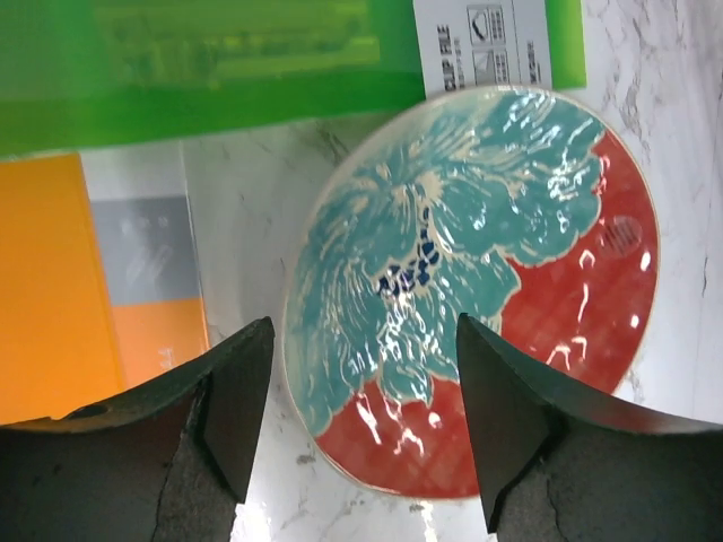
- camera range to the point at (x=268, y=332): 139 millimeters
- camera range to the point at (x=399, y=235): 209 millimeters
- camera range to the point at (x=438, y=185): 208 millimeters
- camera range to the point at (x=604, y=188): 232 millimeters
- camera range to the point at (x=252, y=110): 165 millimeters
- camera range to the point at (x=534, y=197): 228 millimeters
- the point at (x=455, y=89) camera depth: 191 millimeters
